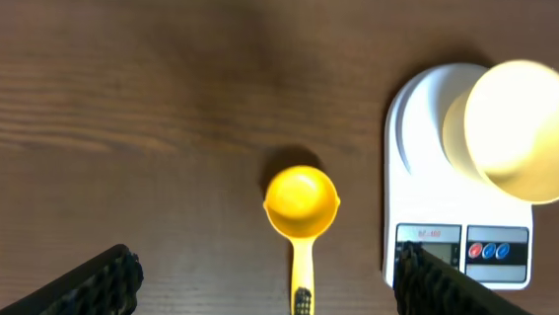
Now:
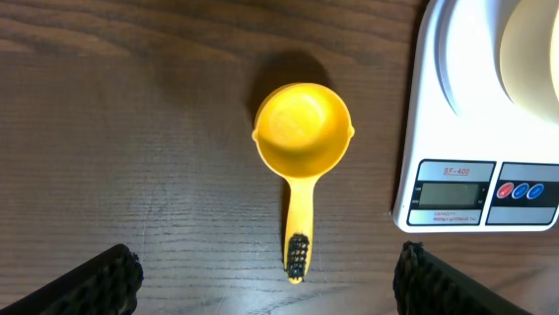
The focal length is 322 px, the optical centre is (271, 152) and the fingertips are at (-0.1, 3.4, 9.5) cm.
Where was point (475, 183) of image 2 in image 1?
[447, 243]
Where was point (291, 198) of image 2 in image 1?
[294, 256]
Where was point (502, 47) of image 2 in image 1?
[444, 135]
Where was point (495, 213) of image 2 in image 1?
[471, 271]
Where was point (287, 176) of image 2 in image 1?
[290, 237]
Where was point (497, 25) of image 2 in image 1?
[438, 119]
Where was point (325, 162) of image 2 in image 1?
[320, 225]
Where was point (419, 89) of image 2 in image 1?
[388, 168]
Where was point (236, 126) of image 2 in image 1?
[252, 200]
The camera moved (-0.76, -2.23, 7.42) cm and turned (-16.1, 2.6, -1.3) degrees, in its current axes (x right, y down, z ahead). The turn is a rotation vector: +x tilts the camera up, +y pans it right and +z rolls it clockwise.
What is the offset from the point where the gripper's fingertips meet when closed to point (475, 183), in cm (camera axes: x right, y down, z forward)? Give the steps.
In image 1: (447, 243)
Lens distortion: small
Without the rotation = (447, 243) rotated by (16.1, -2.6, 1.3) degrees = (421, 153)
Disparity in x = 421 − 475 = -54 px
Pixels from centre = 421 − 271 = 150 px
Depth = (focal length × move right − pixels from centre × move ahead) / disparity = (322 × (-0.76) − 150 × 7.42) / (-54) = (-244.72 − 1113) / (-54) = -1357.72 / (-54) = 25.1 cm
Right of the camera ≈ 16.1 cm
Down from the camera ≈ 2.4 cm
Offset = (right, down, depth) − fingertips = (16.1, 2.4, 25.1) − (-0.1, 3.4, 9.5) = (16.2, -1.0, 15.6) cm
Between the fingers? no
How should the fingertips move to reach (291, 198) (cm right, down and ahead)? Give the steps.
In image 1: (294, 256)
Lens distortion: small
Without the rotation = (294, 256) rotated by (16.1, -2.6, 1.3) degrees = (277, 162)
Disparity in y = 162 − 198 = -36 px
Pixels from centre = 162 − 152 = 10 px
Depth = (focal length × move down − pixels from centre × move ahead) / disparity = (322 × (-2.23) − 10 × 7.42) / (-36) = (-718.06 − 74.2) / (-36) = -792.26 / (-36) = 22.0 cm
Right of the camera = (x − centre x) × depth / focal length = (291 − 271) × 22.0 / 322 = 1.4 cm
Down from the camera = (y − centre y) × depth / focal length = (198 − 152) × 22.0 / 322 = 3.1 cm
Offset = (right, down, depth) − fingertips = (1.4, 3.1, 22.0) − (-0.1, 3.4, 9.5) = (1.5, -0.3, 12.5) cm
Between the fingers? no
